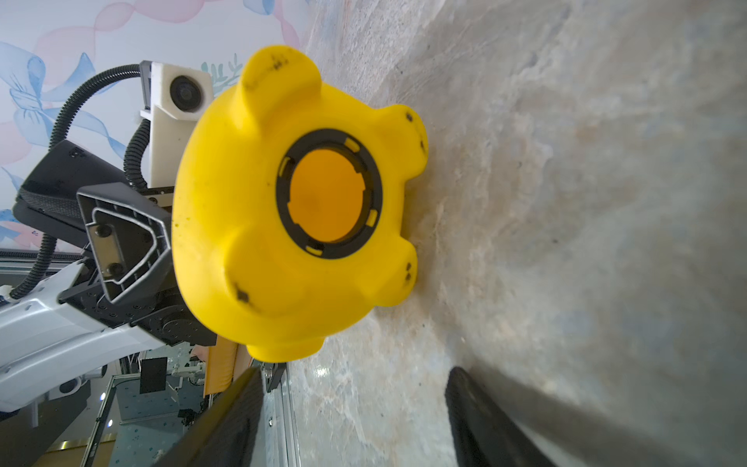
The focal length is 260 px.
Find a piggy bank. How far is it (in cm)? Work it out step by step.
Pixel: (294, 253)
Endpoints: (235, 341), (358, 101)
Apparent span = sqrt((358 - 235)^2 + (341 - 101)^2) = 270 px
Physical span: about 9.0 cm
Distance = focal length * physical span / apparent span = 260 * 9.0 / 270 = 8.7 cm
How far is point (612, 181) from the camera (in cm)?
6.4
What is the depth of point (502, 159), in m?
0.089
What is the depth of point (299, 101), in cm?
8.4
